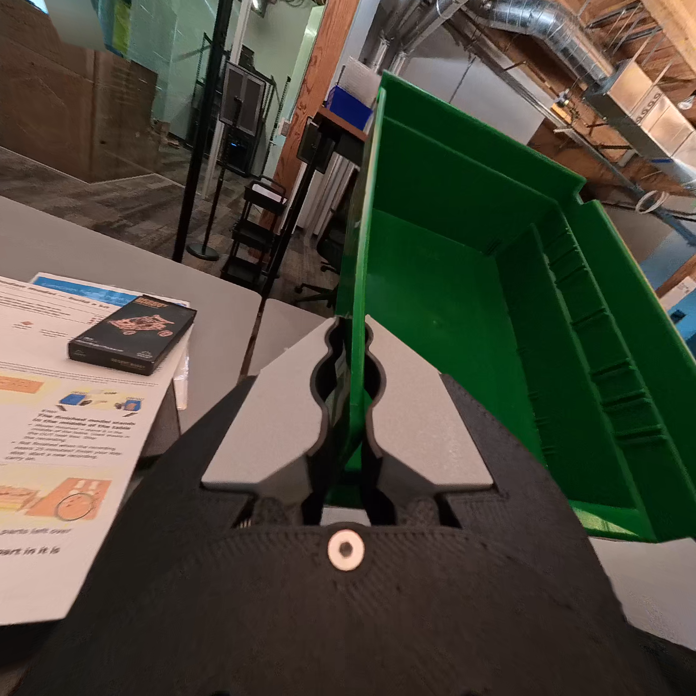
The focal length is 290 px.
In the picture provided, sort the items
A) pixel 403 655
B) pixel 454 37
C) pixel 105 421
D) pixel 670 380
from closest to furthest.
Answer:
pixel 403 655 → pixel 670 380 → pixel 105 421 → pixel 454 37

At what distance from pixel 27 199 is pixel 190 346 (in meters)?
2.388

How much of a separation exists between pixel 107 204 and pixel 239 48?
7.279ft

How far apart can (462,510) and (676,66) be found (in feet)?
17.997

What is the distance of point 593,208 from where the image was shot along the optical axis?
25.6cm

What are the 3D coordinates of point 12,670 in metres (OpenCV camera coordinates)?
(-0.216, 0.207, 0.188)

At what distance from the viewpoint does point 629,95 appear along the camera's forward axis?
2687 millimetres

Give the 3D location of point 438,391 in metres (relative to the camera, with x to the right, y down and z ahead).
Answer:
(0.027, 0.013, 0.088)

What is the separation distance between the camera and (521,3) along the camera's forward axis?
2.473 m

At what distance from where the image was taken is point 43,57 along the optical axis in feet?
6.554

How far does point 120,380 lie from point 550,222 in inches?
20.25

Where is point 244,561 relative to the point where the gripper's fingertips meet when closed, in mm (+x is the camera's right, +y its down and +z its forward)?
(-17, 51, -104)

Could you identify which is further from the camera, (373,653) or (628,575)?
(628,575)

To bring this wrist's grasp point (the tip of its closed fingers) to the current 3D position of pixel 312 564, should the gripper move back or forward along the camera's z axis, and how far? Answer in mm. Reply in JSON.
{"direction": "back", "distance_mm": 104}

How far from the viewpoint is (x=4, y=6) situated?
1858 millimetres

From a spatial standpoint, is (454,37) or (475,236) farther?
(454,37)

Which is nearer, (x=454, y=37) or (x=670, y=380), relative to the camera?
(x=670, y=380)

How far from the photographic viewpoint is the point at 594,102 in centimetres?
285.5

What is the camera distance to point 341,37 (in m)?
2.056

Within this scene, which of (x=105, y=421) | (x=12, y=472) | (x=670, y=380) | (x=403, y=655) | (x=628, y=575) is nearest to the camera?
(x=403, y=655)

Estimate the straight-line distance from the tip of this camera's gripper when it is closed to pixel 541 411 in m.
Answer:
0.191

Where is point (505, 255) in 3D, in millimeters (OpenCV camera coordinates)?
(172, -102, 319)

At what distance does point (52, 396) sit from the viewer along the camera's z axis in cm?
30.7

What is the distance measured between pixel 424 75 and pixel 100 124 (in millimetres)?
3687

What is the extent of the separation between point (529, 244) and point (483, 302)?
0.079 m

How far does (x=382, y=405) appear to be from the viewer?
8.3cm

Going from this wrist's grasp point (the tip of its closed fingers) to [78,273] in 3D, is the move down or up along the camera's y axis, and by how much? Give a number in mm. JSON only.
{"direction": "up", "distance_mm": 117}
